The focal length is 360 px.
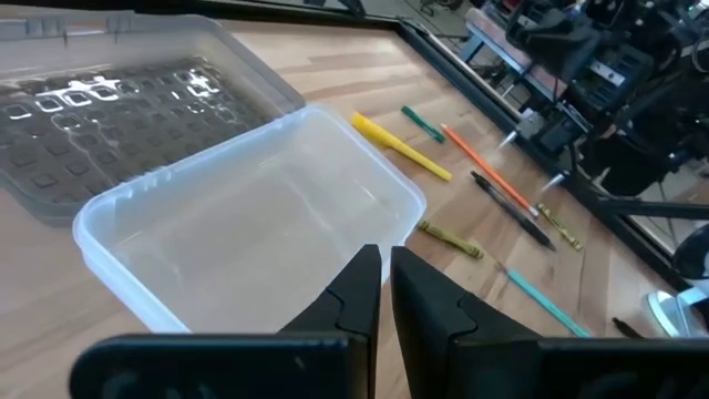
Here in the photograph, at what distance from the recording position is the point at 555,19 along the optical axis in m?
0.430

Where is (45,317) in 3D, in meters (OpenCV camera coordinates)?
(-0.142, 0.052, 0.162)

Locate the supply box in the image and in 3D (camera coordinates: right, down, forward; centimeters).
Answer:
[245,232], at (-7.5, 2.0, 24.1)

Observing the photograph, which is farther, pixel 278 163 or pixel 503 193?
pixel 503 193

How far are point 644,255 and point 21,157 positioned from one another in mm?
762

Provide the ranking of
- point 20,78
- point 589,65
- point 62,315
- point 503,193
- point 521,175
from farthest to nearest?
1. point 521,175
2. point 503,193
3. point 589,65
4. point 20,78
5. point 62,315

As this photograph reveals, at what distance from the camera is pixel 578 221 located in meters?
0.555

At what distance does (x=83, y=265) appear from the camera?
18.2 cm

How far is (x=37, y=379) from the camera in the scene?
148mm

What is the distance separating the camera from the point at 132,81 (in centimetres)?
27.4

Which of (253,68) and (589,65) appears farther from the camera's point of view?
(589,65)

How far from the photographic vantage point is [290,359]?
0.112ft

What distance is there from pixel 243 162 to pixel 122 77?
0.113 meters

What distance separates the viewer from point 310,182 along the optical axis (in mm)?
305

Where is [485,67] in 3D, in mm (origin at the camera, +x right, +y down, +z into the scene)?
(654, -690, 1816)

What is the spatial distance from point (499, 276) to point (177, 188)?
0.301m

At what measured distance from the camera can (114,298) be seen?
180 millimetres

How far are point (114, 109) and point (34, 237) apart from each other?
10.9 cm
